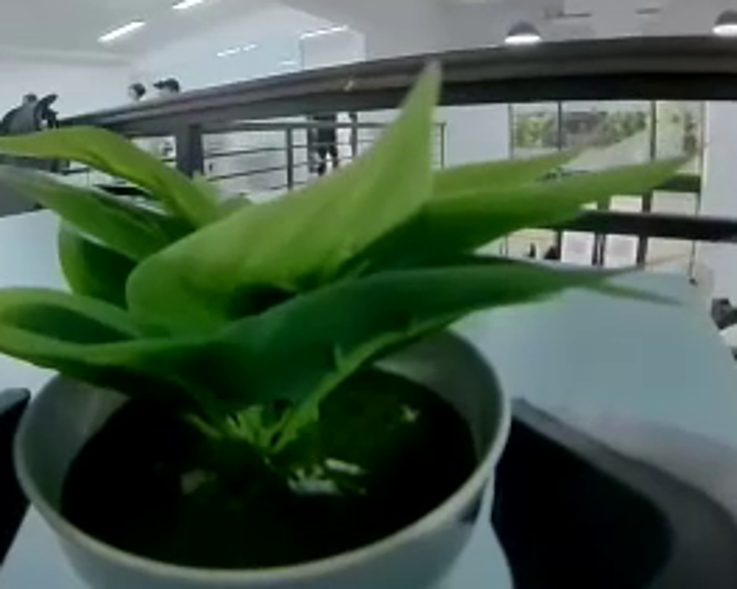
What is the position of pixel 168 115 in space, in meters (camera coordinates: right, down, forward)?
(-0.439, -0.395, 0.807)

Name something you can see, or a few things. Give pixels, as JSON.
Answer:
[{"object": "plant", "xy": [269, 308]}]

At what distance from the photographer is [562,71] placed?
489 millimetres

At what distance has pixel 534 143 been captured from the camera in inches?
268.18

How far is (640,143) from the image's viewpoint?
5.974 meters

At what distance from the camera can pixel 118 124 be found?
89.5cm

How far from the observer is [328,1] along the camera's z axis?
356.6 cm

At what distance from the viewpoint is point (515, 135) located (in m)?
6.883

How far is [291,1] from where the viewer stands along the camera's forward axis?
317.6cm

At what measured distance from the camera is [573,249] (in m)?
7.209
